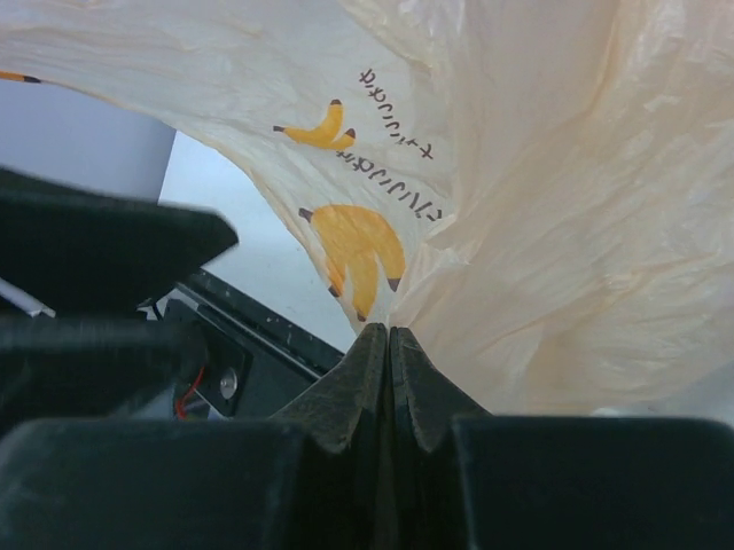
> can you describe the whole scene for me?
a crinkled, pale plastic bag with yellow bananas and dark lettering printed on it fills most of the view, with its edge right by the tips of a dark gripper. behind it there's a light surface, and on the left there are some dark, blurry parts and a bit of red wire.
> What's the z-distance of pixel (114, 214) from the camera? No need to be exact.
16 cm
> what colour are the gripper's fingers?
they're black or a very dark grey.
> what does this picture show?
it's a close-up of a dark gripper at the edge of a thin, wrinkled plastic bag with bananas printed on it.
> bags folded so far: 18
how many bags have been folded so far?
18 bags have been folded so far.
> What is the distance between the camera and pixel (157, 369)? No need to be exact.
12 cm
> For my depth test, please say which of pixel (256, 346) and pixel (502, 442) is the farther object.
Pixel (256, 346)
> Estimate the distance from the camera to the bag at (602, 206). No need to be exact.
23 cm
